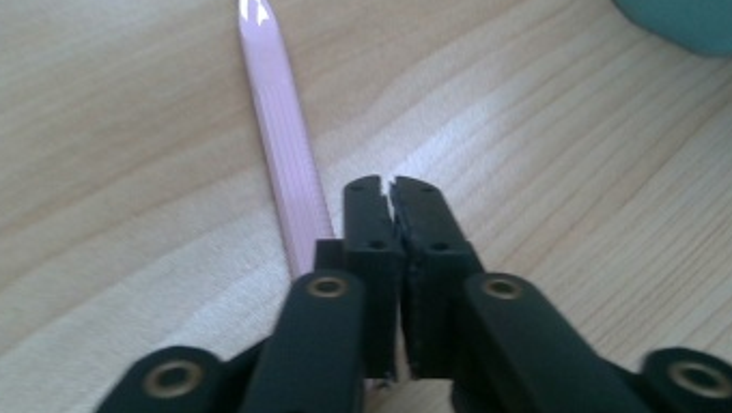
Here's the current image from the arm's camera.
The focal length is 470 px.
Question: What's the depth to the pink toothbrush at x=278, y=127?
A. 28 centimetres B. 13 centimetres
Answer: B. 13 centimetres

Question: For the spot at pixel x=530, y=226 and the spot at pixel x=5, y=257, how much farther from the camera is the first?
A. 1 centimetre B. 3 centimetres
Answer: B. 3 centimetres

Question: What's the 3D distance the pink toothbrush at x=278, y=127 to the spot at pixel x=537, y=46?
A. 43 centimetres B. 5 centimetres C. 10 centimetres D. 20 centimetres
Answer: C. 10 centimetres

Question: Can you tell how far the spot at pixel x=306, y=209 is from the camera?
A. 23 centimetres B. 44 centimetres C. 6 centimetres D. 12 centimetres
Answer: D. 12 centimetres

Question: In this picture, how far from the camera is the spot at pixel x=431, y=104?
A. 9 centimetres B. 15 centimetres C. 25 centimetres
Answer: B. 15 centimetres

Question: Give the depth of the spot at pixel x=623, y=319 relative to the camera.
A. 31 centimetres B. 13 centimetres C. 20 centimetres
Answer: B. 13 centimetres

